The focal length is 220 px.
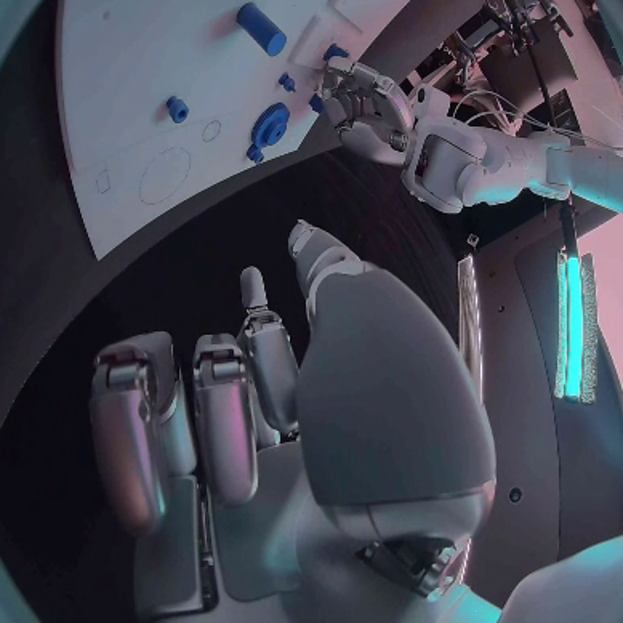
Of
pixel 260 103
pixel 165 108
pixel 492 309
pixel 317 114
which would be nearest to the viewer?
pixel 165 108

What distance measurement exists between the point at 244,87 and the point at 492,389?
6.142 ft

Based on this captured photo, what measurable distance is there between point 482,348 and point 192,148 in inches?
83.54

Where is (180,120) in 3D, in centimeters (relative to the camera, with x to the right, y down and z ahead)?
(-9.4, -10.9, 11.5)

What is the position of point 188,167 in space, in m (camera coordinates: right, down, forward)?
(-0.141, -0.132, 0.203)

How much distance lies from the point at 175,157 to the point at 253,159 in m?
0.134

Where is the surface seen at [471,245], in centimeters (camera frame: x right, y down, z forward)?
(212.6, -70.8, 235.7)

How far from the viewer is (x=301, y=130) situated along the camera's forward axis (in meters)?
0.357

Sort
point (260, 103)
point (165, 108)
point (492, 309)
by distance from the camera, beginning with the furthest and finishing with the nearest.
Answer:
point (492, 309) → point (260, 103) → point (165, 108)

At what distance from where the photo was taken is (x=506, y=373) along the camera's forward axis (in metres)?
1.187

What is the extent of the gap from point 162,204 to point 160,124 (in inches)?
4.01

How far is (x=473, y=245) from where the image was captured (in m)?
2.353

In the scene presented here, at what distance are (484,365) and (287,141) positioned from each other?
6.195 ft

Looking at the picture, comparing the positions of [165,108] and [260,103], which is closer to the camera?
[165,108]

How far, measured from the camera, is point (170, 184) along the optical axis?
0.199 m

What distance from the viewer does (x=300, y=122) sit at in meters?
0.325

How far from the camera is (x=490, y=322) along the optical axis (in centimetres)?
158.4

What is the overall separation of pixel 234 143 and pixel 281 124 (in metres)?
0.069

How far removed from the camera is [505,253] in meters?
1.854

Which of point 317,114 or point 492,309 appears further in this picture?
point 492,309

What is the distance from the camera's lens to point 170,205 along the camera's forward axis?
227 mm

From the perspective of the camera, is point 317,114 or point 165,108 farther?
point 317,114

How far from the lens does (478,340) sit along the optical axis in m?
1.574
